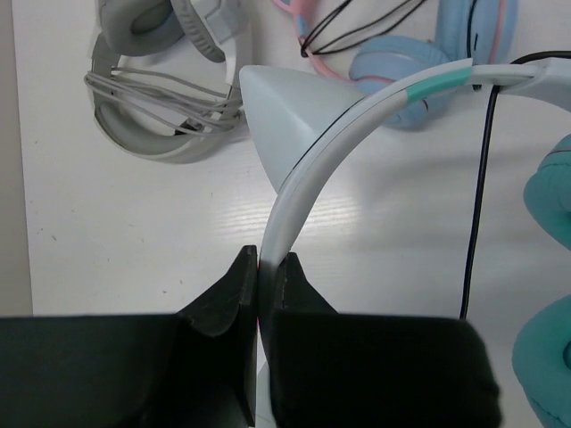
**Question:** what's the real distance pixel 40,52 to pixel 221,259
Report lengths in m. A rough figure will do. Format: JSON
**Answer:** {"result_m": 0.39}

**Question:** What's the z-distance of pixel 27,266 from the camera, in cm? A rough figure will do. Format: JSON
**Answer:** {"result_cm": 48}

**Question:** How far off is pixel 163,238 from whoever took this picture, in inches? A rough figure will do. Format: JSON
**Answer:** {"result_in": 16}

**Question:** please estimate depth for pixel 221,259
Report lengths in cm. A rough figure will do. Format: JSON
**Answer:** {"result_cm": 40}

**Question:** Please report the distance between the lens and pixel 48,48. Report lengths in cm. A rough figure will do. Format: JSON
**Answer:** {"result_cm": 47}

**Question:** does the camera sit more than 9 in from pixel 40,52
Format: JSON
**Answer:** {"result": true}

